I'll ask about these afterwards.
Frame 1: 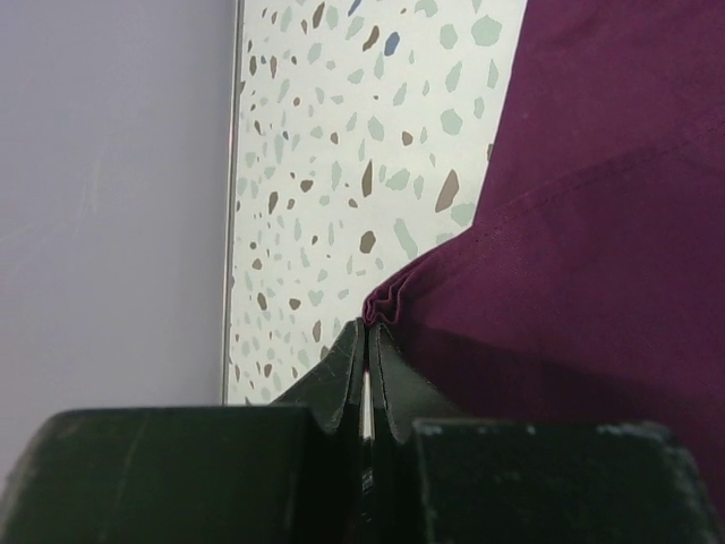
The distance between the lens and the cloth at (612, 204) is 0.190 metres.
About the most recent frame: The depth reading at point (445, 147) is 0.269 metres.
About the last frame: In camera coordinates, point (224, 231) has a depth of 0.569 metres.
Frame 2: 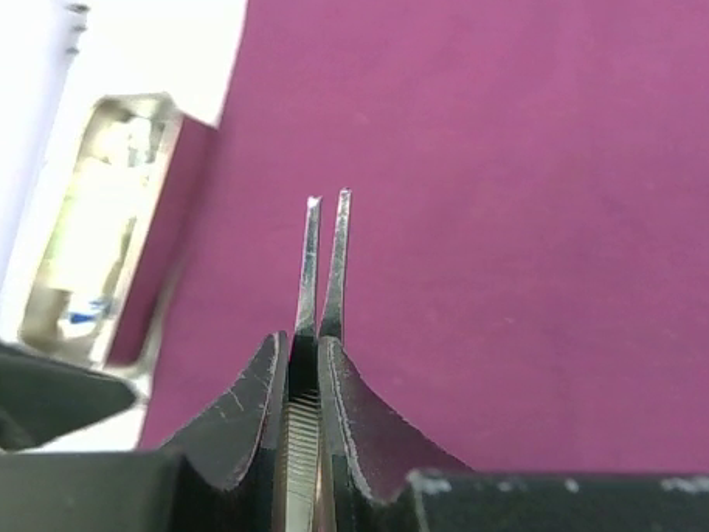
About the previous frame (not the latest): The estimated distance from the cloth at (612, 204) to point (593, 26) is 0.080 metres.
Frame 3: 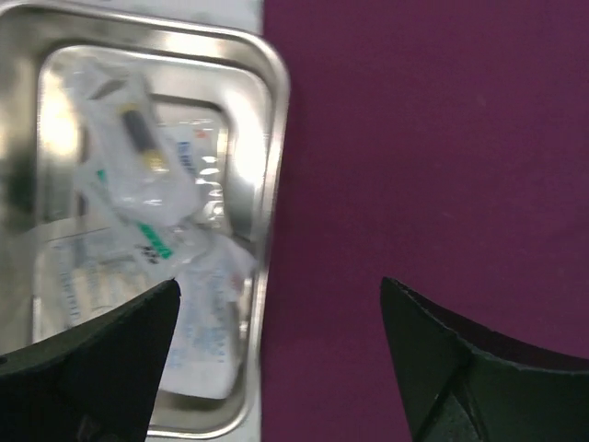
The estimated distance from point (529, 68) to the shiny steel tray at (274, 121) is 0.190 metres.
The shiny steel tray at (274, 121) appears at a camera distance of 0.196 metres.
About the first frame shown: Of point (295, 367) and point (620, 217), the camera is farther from point (295, 367).
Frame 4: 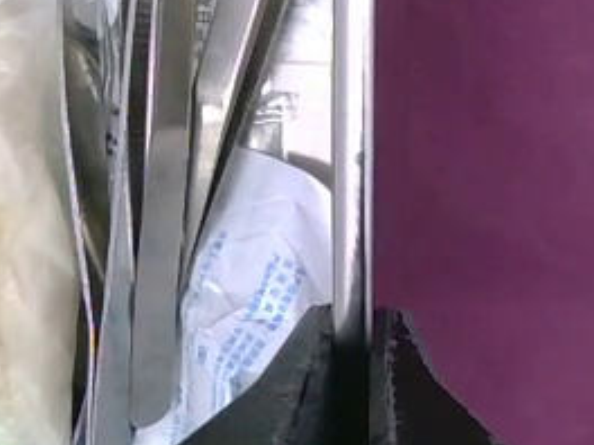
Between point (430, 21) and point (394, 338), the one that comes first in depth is point (394, 338).
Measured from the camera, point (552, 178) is 0.193 metres away.
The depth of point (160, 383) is 0.191 metres.
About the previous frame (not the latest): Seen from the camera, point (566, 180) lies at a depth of 0.264 metres.
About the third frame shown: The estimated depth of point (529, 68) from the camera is 0.249 metres.
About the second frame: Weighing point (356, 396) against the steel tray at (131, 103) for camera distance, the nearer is point (356, 396).
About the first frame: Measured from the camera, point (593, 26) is 0.194 metres away.
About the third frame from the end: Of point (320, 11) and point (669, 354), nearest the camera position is point (669, 354).
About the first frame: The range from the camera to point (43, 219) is 0.448 metres.
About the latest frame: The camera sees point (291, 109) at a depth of 0.183 metres.
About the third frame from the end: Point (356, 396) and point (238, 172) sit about 0.386 metres from each other.
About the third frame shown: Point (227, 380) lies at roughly 0.237 metres from the camera.
